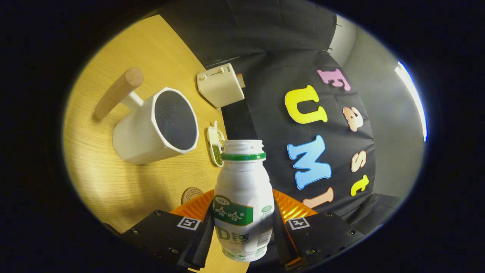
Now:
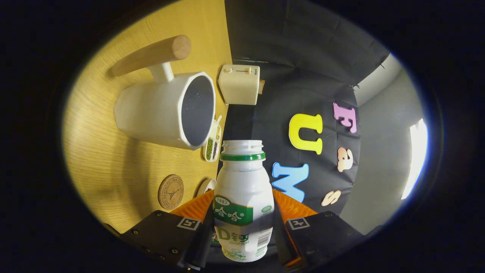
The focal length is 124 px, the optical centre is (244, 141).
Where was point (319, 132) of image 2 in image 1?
[317, 100]
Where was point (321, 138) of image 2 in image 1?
[321, 105]
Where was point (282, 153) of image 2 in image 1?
[291, 133]
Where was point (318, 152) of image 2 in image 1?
[324, 120]
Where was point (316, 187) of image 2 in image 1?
[339, 154]
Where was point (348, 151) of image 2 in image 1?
[353, 108]
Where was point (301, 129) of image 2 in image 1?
[298, 104]
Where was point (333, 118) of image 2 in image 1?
[323, 83]
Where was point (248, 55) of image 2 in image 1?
[218, 57]
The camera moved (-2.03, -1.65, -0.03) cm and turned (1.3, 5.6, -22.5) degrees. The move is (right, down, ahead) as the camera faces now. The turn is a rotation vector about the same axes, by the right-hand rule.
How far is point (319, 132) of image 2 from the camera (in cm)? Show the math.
In image 1: (317, 100)
Lens distortion: too large to triangulate
Depth ~ 72.9 cm
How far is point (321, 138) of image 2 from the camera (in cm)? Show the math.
In image 1: (321, 105)
Lens distortion: too large to triangulate
Depth ~ 72.4 cm
